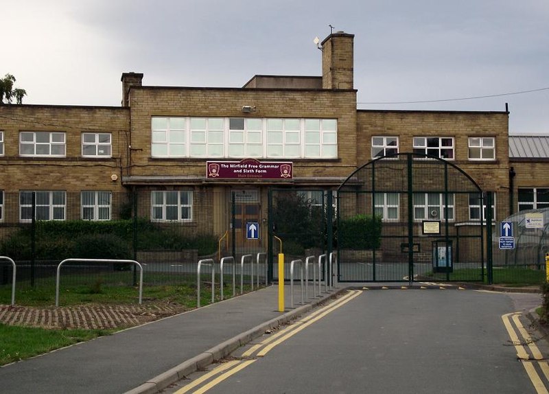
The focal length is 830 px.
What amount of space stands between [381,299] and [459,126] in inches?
1055

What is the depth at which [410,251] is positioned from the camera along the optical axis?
25.7 metres

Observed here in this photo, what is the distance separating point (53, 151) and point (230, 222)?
785 inches

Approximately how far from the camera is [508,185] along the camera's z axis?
1817 inches

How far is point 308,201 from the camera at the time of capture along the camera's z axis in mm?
25844

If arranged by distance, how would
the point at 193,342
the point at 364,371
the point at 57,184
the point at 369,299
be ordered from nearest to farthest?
the point at 364,371 → the point at 193,342 → the point at 369,299 → the point at 57,184

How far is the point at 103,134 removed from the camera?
43250mm

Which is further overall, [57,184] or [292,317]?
[57,184]

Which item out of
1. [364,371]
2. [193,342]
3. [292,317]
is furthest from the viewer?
[292,317]

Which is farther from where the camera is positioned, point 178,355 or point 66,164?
point 66,164

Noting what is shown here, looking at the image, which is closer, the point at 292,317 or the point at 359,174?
the point at 292,317

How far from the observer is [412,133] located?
4569 centimetres

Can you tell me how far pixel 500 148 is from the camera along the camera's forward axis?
4619 cm

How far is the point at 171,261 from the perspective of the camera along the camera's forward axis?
75.6 feet

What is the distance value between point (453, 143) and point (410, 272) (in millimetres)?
21667

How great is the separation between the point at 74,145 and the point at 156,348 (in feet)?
109

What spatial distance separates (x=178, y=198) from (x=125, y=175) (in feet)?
63.9

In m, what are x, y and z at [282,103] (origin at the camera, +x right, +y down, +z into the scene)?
(0.42, -4.96, 44.38)

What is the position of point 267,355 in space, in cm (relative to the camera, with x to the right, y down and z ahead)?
(-9, 211, 1106)

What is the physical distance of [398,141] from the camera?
4569 centimetres

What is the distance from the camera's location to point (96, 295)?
19281mm

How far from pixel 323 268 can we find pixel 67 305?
9.37 m

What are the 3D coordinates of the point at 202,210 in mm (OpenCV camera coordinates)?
(-2136, 395, 24531)
